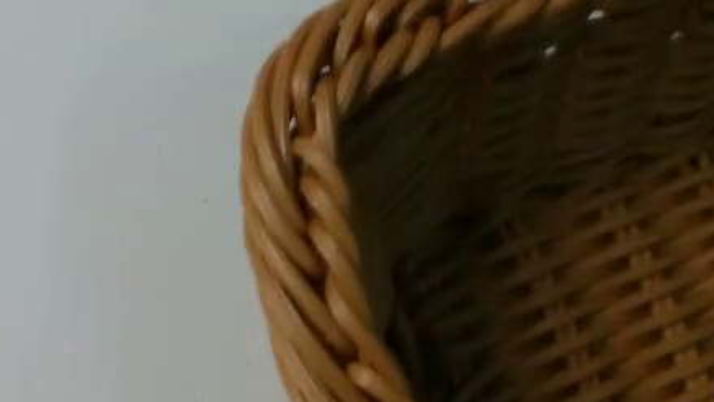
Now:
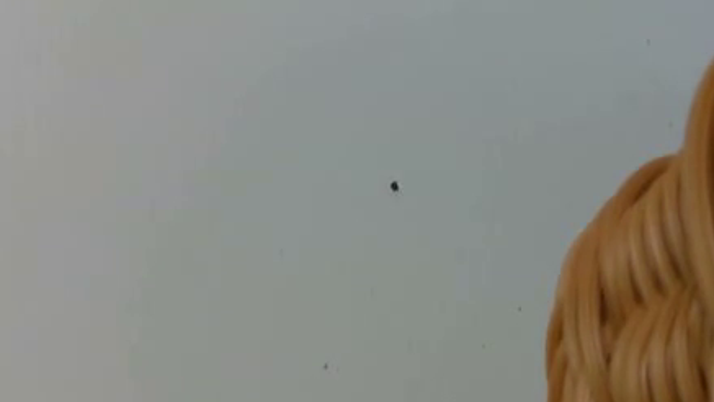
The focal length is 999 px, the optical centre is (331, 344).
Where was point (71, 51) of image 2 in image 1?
out of view
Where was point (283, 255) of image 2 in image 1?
[220, 188]
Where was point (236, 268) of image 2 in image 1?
[170, 223]
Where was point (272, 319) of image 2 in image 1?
[230, 265]
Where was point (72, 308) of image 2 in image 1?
out of view
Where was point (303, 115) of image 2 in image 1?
[191, 16]
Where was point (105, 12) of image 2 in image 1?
out of view
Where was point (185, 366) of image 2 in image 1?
[148, 354]
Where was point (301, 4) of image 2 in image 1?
out of view
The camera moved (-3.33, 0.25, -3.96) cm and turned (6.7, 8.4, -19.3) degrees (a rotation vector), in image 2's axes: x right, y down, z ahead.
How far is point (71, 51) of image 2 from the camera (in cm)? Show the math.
In image 1: out of view, so can't triangulate
Depth by eye ~ 23.4 cm
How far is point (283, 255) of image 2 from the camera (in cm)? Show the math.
In image 1: (220, 188)
Lens distortion: small
Without the rotation = (220, 188) rotated by (-6.7, -8.4, 19.3) degrees = (113, 249)
Parallax in x = 113 - 283 = -170 px
Pixels from centre = 113 - 331 = -218 px
Depth = (focal length * move right - pixels from centre * move ahead) / parallax = (999 * (-3.33) - (-218) * (-3.96)) / (-170) = (-3326.67 - 863.28) / (-170) = -4189.95 / (-170) = 24.6 cm
